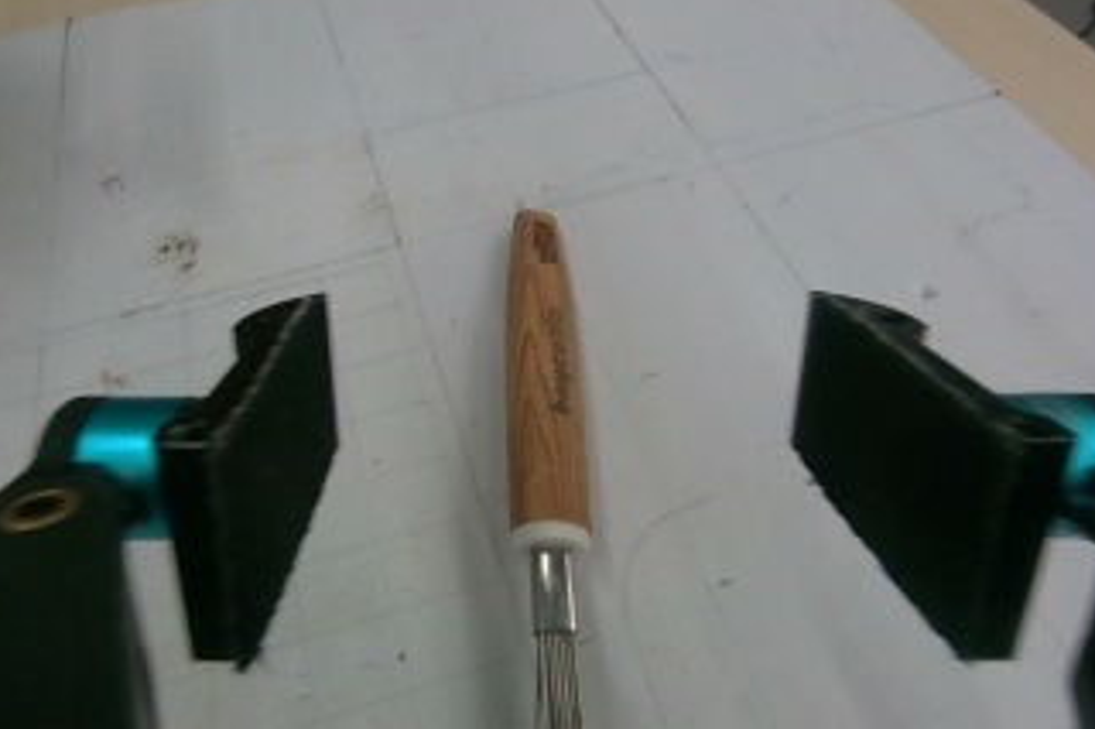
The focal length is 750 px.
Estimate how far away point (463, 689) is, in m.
0.179
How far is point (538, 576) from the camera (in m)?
0.181
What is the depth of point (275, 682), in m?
0.182
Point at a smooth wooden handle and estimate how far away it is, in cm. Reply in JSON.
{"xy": [542, 350], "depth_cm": 21.3}
